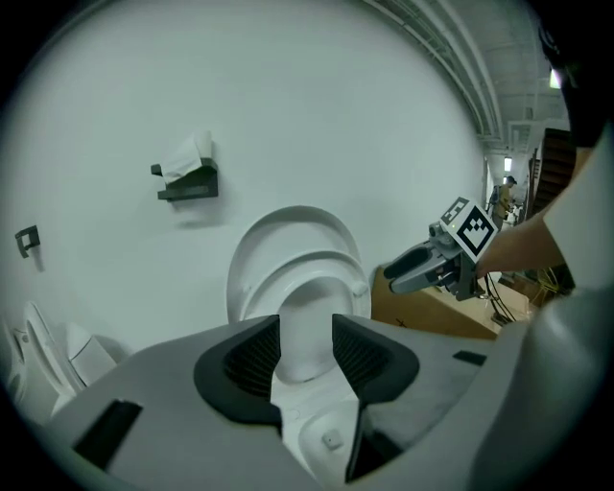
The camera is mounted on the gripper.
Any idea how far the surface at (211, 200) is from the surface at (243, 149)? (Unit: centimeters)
around 19.2cm
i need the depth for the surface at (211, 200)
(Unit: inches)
around 15.8in
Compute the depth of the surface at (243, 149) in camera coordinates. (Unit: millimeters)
around 386mm
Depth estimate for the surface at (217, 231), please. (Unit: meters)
around 0.433m
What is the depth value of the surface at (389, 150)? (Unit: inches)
around 22.8in
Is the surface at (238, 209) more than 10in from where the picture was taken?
yes
